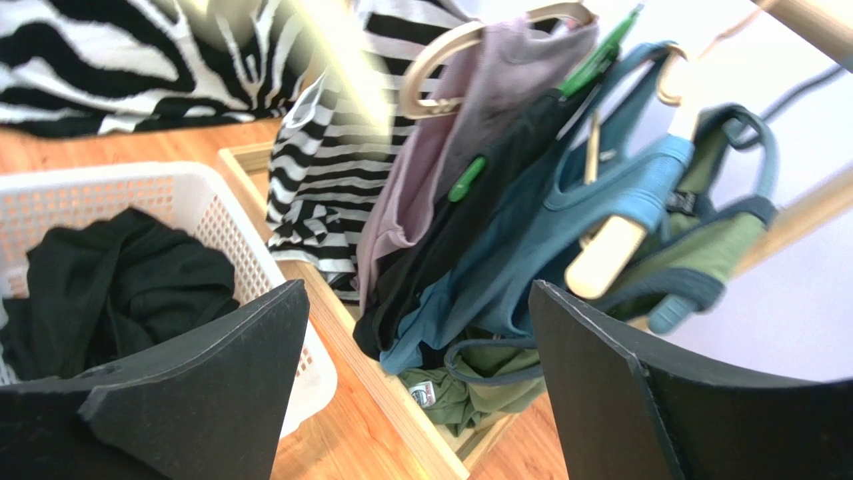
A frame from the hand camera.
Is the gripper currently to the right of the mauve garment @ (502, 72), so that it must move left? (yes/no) no
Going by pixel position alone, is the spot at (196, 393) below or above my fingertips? below
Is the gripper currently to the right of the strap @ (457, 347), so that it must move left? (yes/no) no
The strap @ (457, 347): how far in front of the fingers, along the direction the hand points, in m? 0.11 metres
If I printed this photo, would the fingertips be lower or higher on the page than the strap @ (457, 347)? higher
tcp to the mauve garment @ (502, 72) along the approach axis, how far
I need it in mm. 244 millimetres
